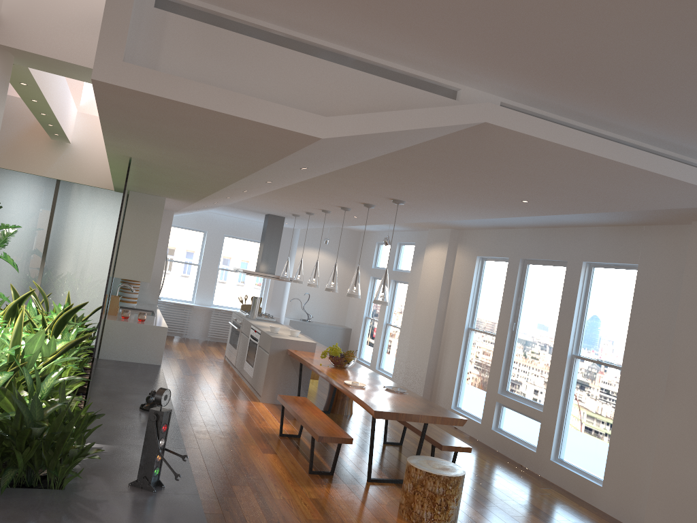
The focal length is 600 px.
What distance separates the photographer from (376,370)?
10.7 m

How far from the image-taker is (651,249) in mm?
5615

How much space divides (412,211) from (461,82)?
3517mm

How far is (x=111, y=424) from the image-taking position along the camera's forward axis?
14.5 feet

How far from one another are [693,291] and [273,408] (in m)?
4.71

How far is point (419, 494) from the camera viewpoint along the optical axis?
453 cm

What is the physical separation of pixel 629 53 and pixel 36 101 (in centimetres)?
454

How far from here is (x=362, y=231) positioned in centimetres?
1237

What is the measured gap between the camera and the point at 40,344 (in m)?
4.13

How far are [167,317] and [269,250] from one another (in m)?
3.30

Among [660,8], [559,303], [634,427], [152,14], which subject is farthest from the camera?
[559,303]

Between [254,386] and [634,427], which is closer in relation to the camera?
[634,427]

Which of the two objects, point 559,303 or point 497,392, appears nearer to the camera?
point 559,303

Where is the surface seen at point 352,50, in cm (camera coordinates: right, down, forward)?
(2, -92, 262)

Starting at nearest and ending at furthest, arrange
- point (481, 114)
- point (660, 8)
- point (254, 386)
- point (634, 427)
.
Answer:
point (660, 8), point (481, 114), point (634, 427), point (254, 386)

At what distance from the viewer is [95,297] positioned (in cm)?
726

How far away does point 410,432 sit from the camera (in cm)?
740

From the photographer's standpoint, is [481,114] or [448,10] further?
[481,114]

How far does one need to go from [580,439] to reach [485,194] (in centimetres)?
310

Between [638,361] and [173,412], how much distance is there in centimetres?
417

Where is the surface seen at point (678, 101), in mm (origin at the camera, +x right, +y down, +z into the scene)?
(1394, -678, 2552)

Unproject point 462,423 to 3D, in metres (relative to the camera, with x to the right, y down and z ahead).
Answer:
(0.98, 1.39, 5.20)

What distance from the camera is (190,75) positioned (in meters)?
2.39
